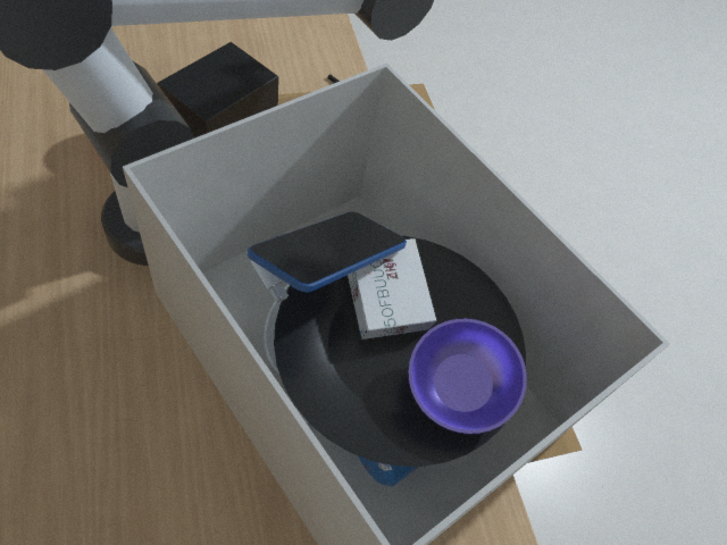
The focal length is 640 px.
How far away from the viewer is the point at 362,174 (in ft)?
2.736

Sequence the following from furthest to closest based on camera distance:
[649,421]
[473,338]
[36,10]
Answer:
[649,421]
[473,338]
[36,10]

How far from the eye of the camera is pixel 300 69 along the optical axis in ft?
3.269

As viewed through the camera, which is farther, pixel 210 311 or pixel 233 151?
pixel 233 151

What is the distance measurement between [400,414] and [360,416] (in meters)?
0.038

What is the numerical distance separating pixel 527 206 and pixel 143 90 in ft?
1.240

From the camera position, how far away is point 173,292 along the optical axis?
0.653m

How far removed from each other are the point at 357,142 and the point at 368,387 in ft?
1.025

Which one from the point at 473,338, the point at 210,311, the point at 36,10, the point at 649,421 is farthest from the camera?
the point at 649,421

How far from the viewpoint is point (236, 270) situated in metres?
0.782

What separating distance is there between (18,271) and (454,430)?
53.3 centimetres

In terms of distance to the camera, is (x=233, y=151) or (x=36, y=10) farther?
(x=233, y=151)

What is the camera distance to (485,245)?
691 mm

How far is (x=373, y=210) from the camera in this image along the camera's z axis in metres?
0.861

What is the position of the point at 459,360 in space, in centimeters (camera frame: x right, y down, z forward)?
(9.1, 8.3, 61.0)

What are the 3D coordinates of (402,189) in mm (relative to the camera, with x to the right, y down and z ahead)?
(47, -101, 776)

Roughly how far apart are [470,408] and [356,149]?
349mm

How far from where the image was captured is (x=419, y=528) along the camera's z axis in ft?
2.126

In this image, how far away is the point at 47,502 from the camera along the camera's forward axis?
2.027ft

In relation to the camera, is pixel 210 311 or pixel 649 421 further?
pixel 649 421

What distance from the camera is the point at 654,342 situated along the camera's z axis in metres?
0.555

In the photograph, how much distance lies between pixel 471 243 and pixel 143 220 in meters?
0.343

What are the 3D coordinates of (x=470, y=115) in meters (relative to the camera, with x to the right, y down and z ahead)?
(0.351, -0.515, 2.106)
